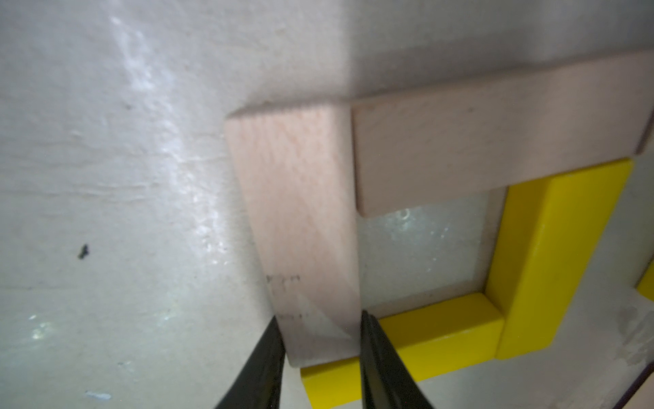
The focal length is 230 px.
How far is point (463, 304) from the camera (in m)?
0.105
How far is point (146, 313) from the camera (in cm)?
8.6
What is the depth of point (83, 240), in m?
0.070
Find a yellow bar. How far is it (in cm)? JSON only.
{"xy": [557, 209], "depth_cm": 7.6}
